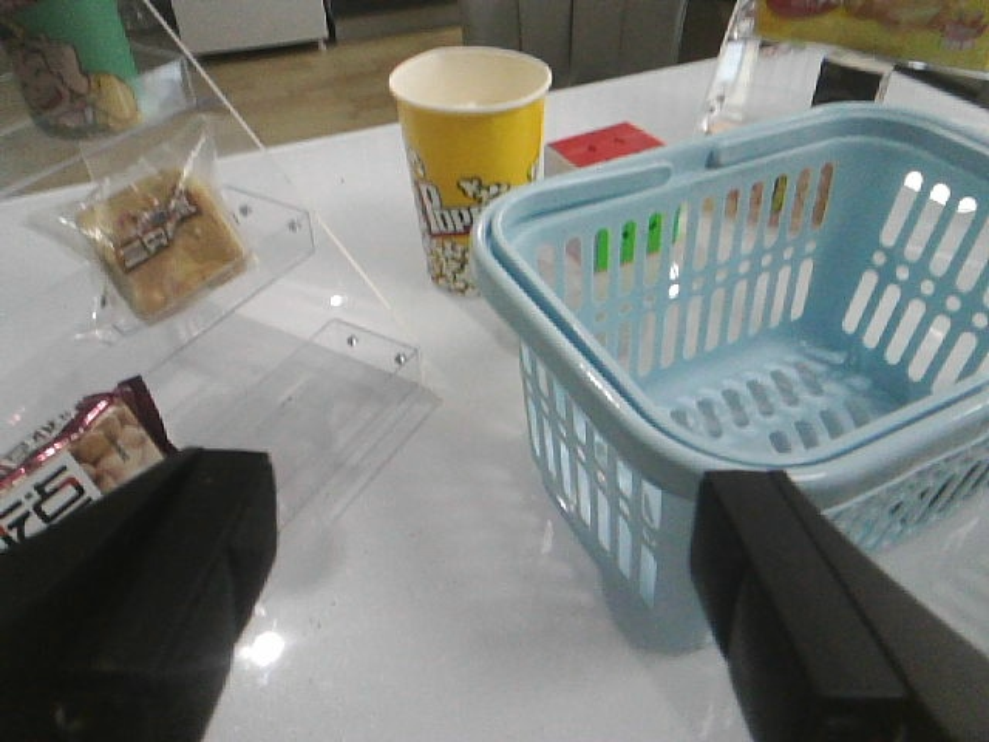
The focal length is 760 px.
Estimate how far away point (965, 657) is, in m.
0.071
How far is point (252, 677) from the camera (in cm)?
39.8
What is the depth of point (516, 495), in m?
0.483
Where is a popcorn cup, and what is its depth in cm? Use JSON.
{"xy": [469, 163], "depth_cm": 54.7}
